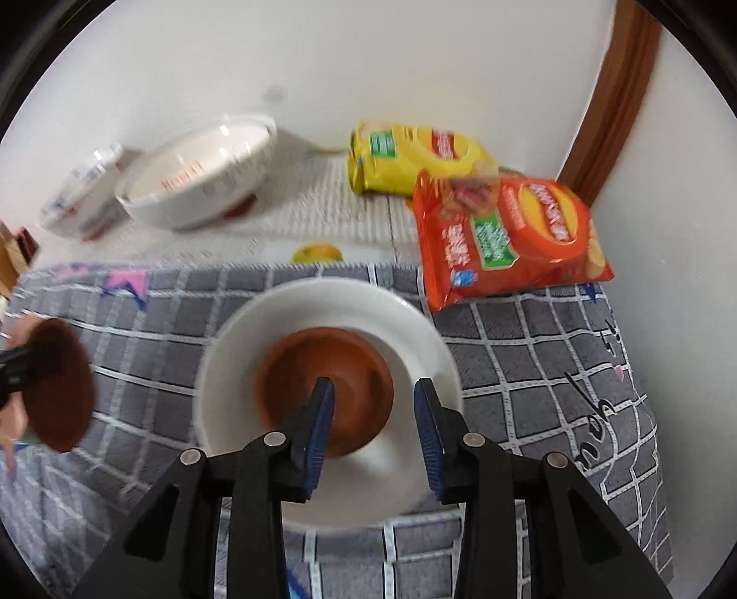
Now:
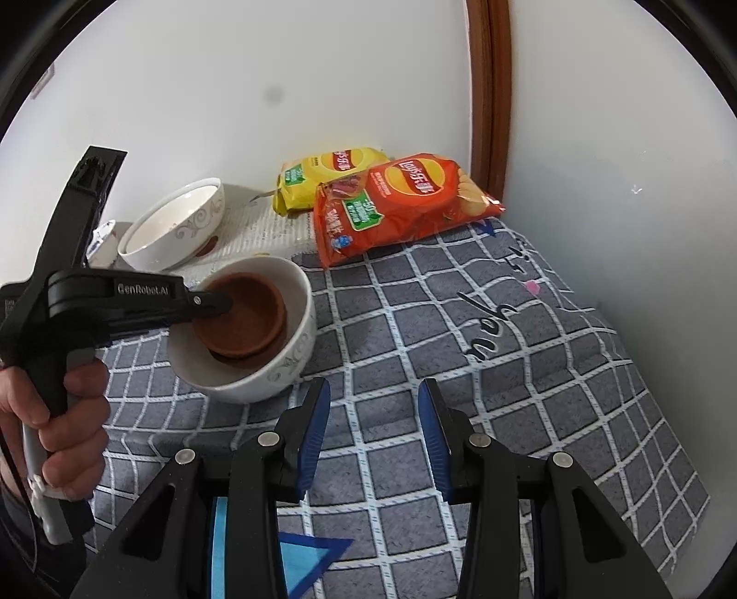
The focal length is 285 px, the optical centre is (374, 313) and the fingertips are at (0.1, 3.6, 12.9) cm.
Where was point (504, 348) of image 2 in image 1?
[603, 456]
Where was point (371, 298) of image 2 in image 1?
[485, 365]
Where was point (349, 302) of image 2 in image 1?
[460, 365]
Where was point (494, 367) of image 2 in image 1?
[592, 475]
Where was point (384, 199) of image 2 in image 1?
[518, 233]
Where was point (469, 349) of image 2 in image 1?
[578, 454]
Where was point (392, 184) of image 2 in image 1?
[526, 214]
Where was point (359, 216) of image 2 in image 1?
[491, 249]
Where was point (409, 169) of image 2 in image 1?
[543, 199]
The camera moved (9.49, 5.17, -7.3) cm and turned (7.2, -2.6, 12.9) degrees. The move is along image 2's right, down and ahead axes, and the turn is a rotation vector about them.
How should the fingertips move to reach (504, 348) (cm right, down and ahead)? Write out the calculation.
Same point in image 1: (603, 456)
Lens distortion: too large to triangulate
Depth ~ 18.5 cm
Right of the camera ~ 9.2 cm
Down from the camera ~ 2.5 cm
Offset = (right, down, depth) - fingertips = (9.2, 2.5, 18.5) - (0.1, 3.6, 12.9) = (9.1, -1.1, 5.6) cm
Between the fingers? no
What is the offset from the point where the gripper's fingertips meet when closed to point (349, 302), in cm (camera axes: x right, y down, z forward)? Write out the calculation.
Same point in image 1: (460, 365)
Lens distortion: small
With the camera's turn undone = (460, 365) rotated by (-7.2, 2.6, -12.9) degrees = (491, 381)
Disparity in x = 491 - 349 = 142 px
Pixels from centre = 491 - 374 = 117 px
Depth = (focal length * move right - pixels from centre * move ahead) / disparity = (285 * 9.49 - 117 * (-7.3)) / 142 = (2704.65 - (-854.1)) / 142 = 3558.75 / 142 = 25.1 cm
Right of the camera = (x - centre x) * depth / focal length = (349 - 374) * 25.1 / 285 = -2.2 cm
Down from the camera = (y - centre y) * depth / focal length = (302 - 313) * 25.1 / 285 = -1.0 cm
Offset = (right, down, depth) - fingertips = (-2.2, -1.0, 25.1) - (0.1, 3.6, 12.9) = (-2.3, -4.6, 12.2) cm
Between the fingers? no
